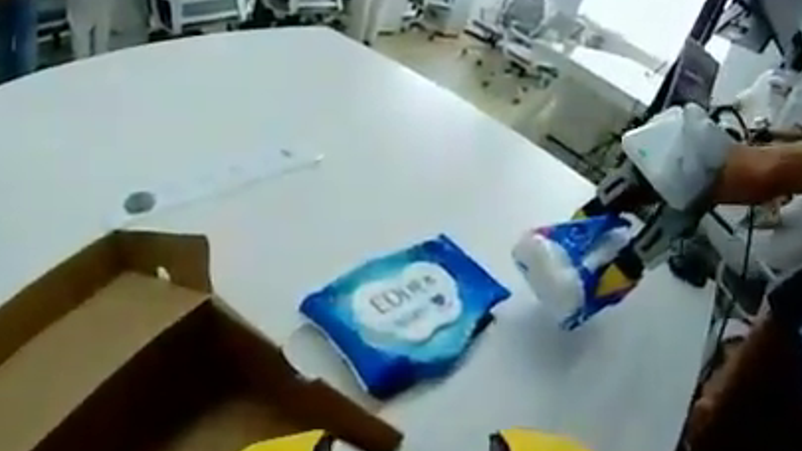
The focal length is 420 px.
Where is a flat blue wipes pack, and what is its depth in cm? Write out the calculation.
Pixel: (401, 309)
Endpoints: (369, 259), (455, 362)
Span in the image = √((455 - 369)² + (362 - 259)²) = 134 px
Actual span ≈ 12.5 cm
Distance from the camera = focal length · actual span / span in the image = 420 · 12.5 / 134 = 39.2 cm
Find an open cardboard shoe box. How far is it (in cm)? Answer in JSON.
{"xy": [84, 414], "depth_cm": 17.2}
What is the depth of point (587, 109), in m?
2.155
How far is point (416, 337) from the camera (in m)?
0.347
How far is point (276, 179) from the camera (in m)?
0.500
